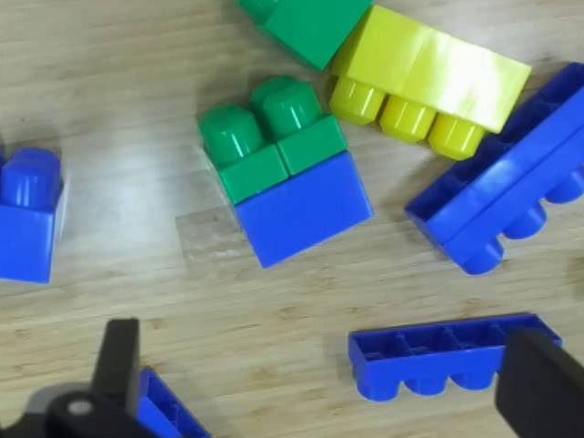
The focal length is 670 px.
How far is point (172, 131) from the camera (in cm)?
37.9
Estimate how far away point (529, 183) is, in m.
0.378
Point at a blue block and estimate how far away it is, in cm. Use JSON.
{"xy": [417, 355], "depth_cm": 41.4}
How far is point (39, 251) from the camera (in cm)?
33.8
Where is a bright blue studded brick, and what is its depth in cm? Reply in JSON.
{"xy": [566, 132], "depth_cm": 37.1}
